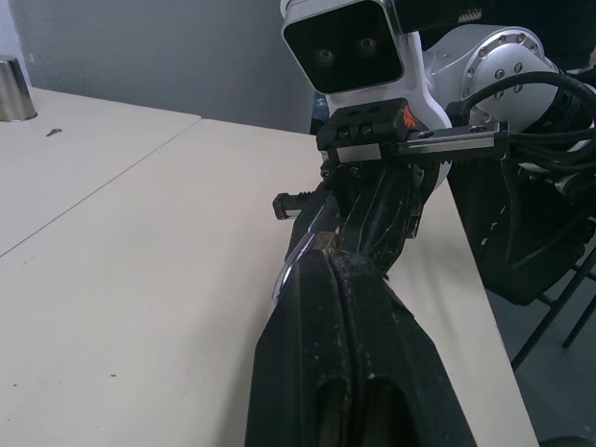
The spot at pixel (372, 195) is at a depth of 14.5 centimeters.
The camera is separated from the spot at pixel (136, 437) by 18.5 centimeters.
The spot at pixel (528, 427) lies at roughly 21.3 centimeters from the camera.
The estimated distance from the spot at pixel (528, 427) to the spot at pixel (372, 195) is 17.7 centimeters.
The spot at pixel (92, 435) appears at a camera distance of 18.4 centimeters.
